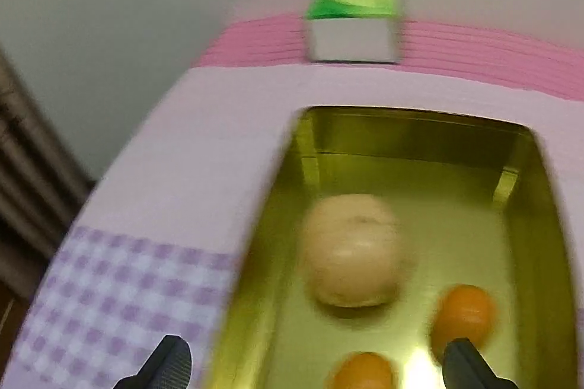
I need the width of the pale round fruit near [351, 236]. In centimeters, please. 5.6
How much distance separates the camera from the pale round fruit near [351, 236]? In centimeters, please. 18.8
